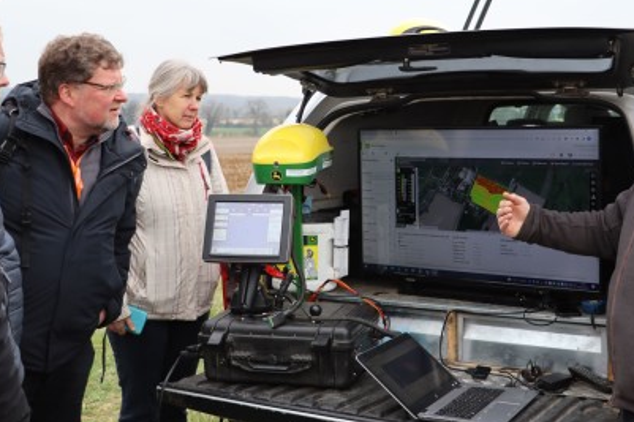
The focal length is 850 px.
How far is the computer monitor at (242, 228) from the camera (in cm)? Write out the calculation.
Endpoints: (204, 230), (292, 230)
True size ≈ 34.6 cm
Size in pixels = 292 − 204 = 88 px
Distance from the camera = focal length × true size ÷ size in pixels = 850 × 34.6 ÷ 88 = 334.2 cm
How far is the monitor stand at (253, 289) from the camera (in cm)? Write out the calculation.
Endpoints: (250, 264), (250, 314)
True size ≈ 19.9 cm
Size in pixels = 314 − 264 = 50 px
Distance from the camera = focal length × true size ÷ size in pixels = 850 × 19.9 ÷ 50 = 338.3 cm
